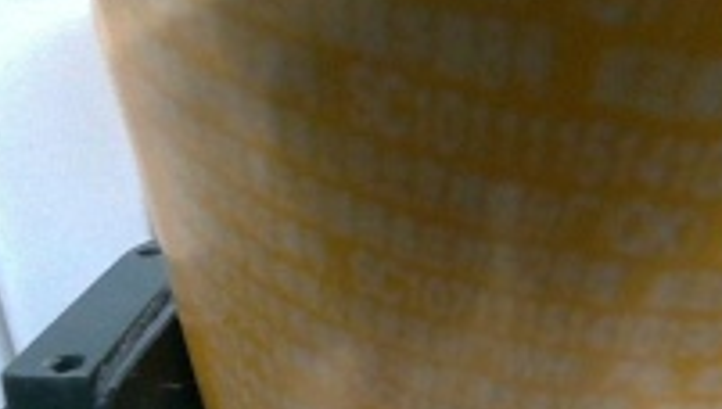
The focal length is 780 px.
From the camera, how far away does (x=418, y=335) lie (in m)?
0.054

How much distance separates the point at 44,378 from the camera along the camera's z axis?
73 mm

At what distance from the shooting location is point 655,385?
5.2cm

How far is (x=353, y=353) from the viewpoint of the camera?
0.058 metres

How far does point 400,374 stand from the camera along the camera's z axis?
0.187 feet
